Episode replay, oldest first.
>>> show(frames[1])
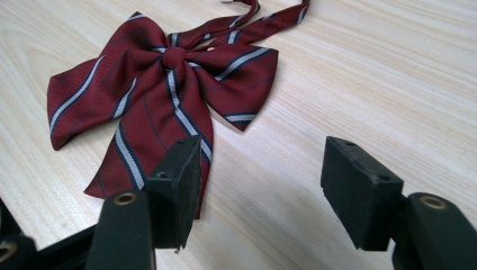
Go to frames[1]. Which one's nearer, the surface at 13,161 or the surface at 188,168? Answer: The surface at 188,168.
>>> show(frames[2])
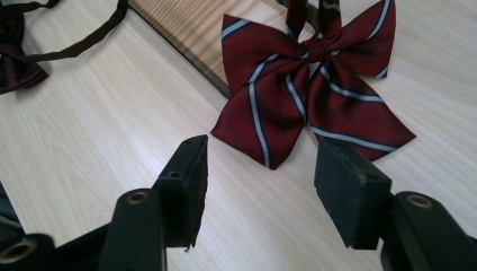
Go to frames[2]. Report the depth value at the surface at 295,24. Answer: ~169 millimetres.
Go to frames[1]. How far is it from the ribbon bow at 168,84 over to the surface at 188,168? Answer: ~92 millimetres.
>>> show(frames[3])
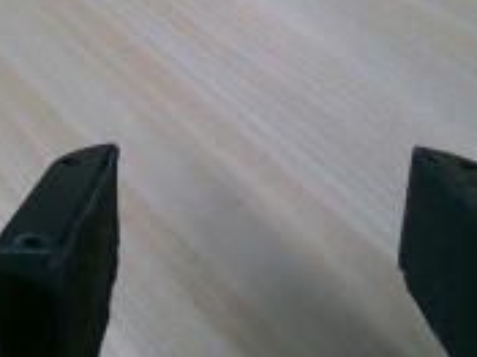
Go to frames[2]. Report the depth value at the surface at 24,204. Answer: ~245 millimetres.
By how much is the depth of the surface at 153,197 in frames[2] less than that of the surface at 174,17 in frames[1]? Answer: 132 millimetres.
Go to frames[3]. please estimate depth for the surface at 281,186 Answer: ~139 millimetres.
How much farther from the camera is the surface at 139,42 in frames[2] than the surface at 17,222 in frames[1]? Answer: 125 millimetres.
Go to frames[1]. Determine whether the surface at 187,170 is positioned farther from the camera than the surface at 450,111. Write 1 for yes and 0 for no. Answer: 0
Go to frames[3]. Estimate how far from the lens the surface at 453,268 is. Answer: ~84 millimetres.
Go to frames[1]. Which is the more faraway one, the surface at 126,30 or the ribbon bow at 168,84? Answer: The surface at 126,30.
